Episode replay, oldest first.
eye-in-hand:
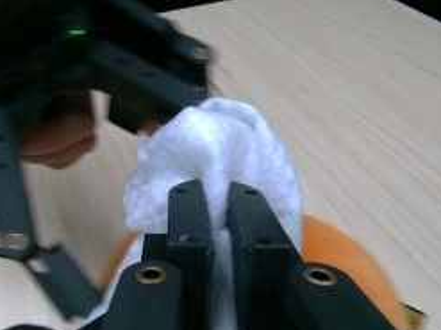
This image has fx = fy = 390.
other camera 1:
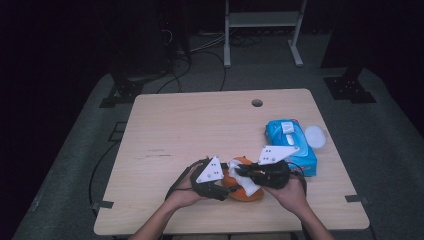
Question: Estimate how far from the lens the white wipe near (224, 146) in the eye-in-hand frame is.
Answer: about 4.3 inches

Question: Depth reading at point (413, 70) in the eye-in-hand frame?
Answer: about 17.6 inches

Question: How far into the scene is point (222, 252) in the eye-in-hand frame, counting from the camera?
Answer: about 3.6 inches

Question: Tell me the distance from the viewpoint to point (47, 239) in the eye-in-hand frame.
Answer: about 9.8 inches

